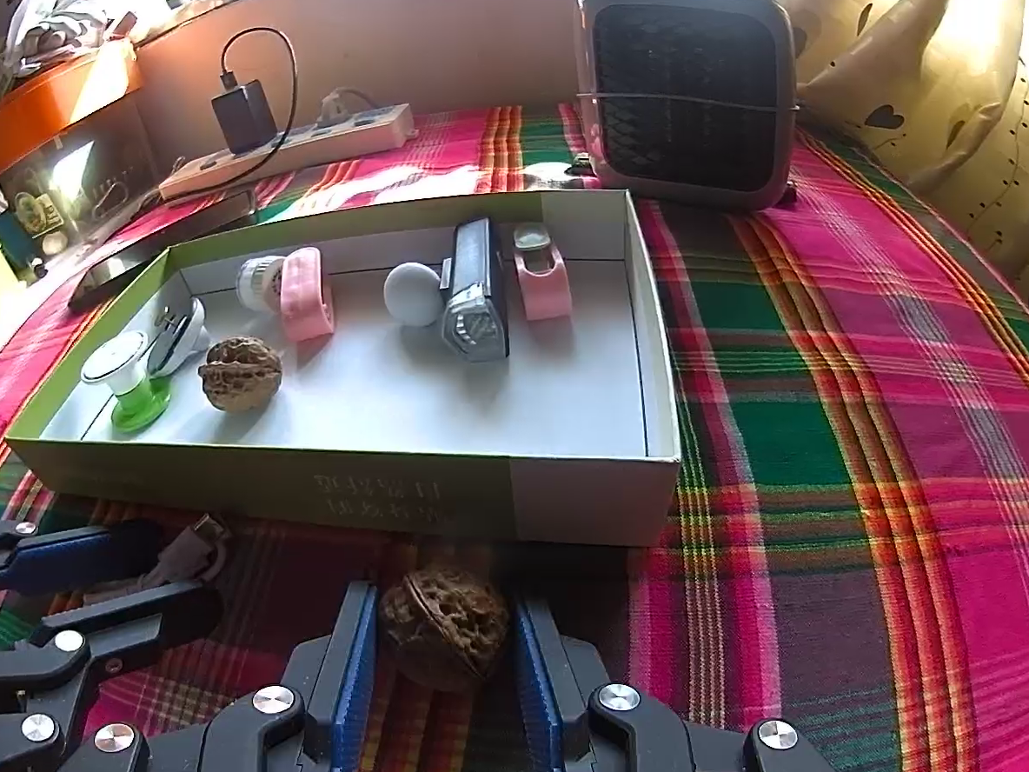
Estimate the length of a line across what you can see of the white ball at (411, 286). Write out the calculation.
Real size ≈ 2.5 cm
Edges: (408, 262), (417, 326)
Apparent size = √((417 − 408)² + (326 − 262)²) = 65 px
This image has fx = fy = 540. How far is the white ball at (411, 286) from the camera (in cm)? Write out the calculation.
Depth = focal length × real size / apparent size = 540 × 2.5 / 65 = 20.8 cm
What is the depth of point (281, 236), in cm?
24.2
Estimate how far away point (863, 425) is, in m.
0.14
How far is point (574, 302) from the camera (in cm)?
20.5
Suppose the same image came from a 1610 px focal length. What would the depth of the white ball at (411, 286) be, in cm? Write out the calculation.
Depth = focal length × real size / apparent size = 1610 × 2.5 / 65 = 61.9 cm
